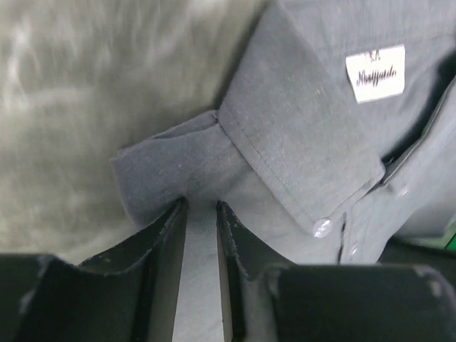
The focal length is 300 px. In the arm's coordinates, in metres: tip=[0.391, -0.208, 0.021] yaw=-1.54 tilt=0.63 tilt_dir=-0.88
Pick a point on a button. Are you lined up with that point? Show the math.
Button: pixel (323, 226)
Spot straight below the gripper: (200, 206)
Gap right in the image ≈ 0.067 m
Gap up in the image ≈ -0.023 m
Image right, in the arm's axes = (cos(yaw), sin(yaw)) = (cos(-1.54), sin(-1.54)) = (0.031, -1.000)
Image up, in the arm's axes = (-sin(yaw), cos(yaw)) = (1.000, 0.031)
Move = gap right × image right + gap up × image up = 0.067 × (0.031, -1.000) + (-0.023) × (1.000, 0.031) = (-0.021, -0.068) m
Target = tip + move = (0.391, -0.208) + (-0.021, -0.068) = (0.370, -0.276) m
Distance to move = √((-0.021)² + (-0.068)²) = 0.071 m
Lined up (within 0.02 m)? 0.071 ≥ 0.02, so no
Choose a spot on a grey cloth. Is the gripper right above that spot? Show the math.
Grey cloth: pixel (290, 150)
Spot straight below the gripper: (200, 206)
Gap right in the image ≈ 0.043 m
Gap up in the image ≈ 0.027 m
Image right, in the arm's axes = (cos(yaw), sin(yaw)) = (cos(-1.54), sin(-1.54)) = (0.031, -1.000)
Image up, in the arm's axes = (-sin(yaw), cos(yaw)) = (1.000, 0.031)
Move = gap right × image right + gap up × image up = 0.043 × (0.031, -1.000) + 0.027 × (1.000, 0.031) = (0.028, -0.042) m
Target = tip + move = (0.391, -0.208) + (0.028, -0.042) = (0.419, -0.250) m
Distance to move = √(0.028² + (-0.042)²) = 0.050 m
Lined up (within 0.02 m)? 0.050 ≥ 0.02, so no
